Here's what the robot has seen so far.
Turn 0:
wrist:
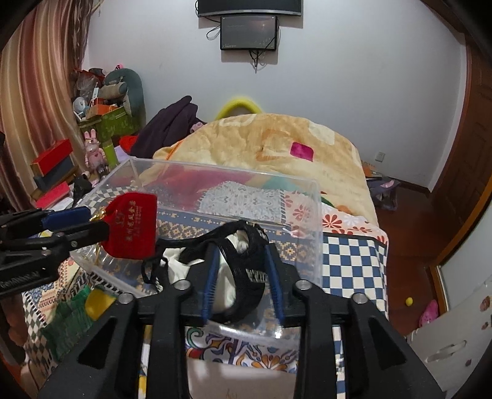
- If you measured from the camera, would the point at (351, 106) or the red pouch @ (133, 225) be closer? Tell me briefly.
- That would be the red pouch @ (133, 225).
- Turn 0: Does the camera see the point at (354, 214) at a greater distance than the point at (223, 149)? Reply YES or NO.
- NO.
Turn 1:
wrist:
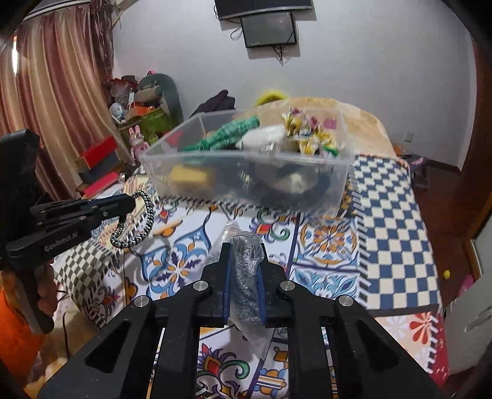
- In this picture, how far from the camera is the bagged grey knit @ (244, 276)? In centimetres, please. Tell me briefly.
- It's 10.4 centimeters away.
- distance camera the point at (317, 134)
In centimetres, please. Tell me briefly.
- I'd say 19.9 centimeters.
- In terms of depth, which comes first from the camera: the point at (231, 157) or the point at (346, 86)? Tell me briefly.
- The point at (231, 157) is nearer.
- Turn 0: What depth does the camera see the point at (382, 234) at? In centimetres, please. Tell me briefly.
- Roughly 22.7 centimeters.
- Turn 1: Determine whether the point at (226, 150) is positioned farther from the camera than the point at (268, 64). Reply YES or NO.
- NO.
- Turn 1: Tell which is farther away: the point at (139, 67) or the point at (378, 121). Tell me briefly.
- The point at (139, 67) is more distant.
